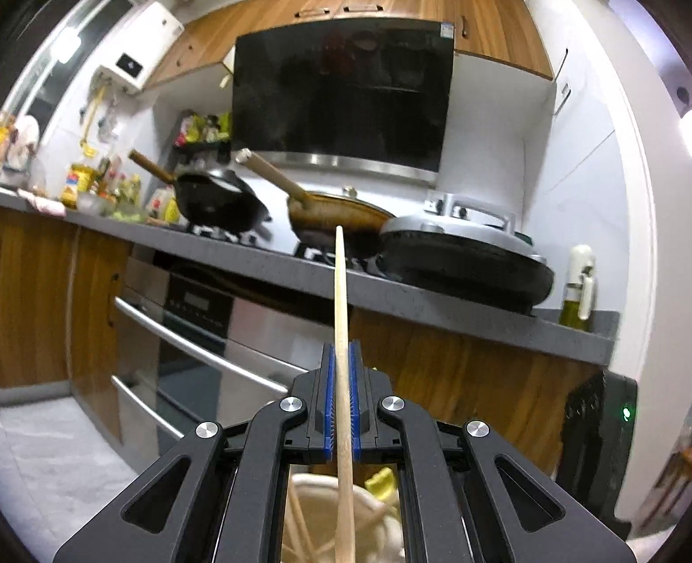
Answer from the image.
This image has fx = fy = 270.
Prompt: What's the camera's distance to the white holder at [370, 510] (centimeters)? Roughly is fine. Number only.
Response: 12

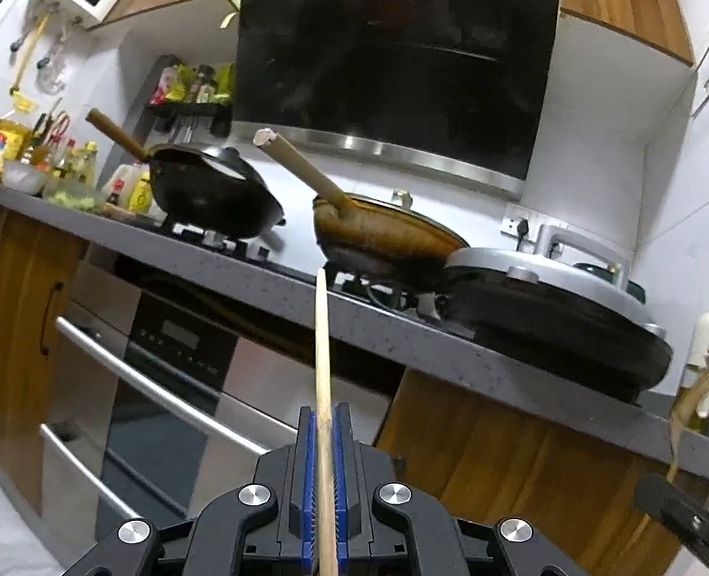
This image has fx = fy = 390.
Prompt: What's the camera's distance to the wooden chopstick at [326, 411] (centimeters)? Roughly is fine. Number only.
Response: 12

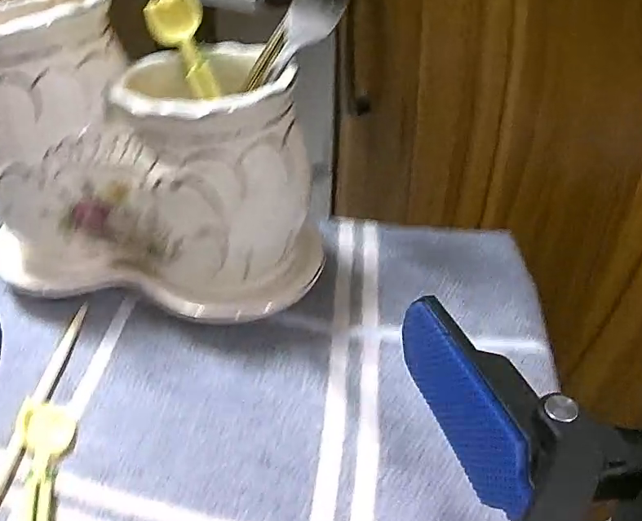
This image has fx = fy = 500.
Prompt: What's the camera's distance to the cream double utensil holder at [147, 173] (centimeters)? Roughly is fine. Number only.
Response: 18

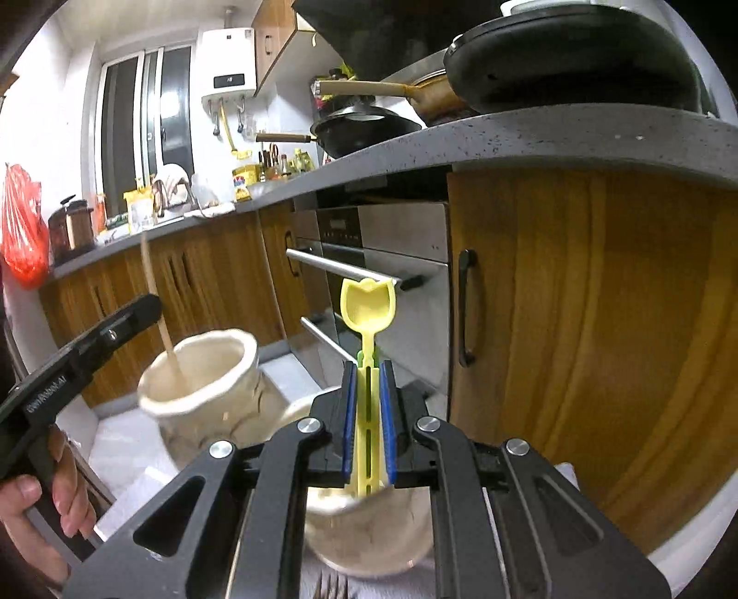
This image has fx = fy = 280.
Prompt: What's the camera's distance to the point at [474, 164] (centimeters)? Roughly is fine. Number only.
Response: 26

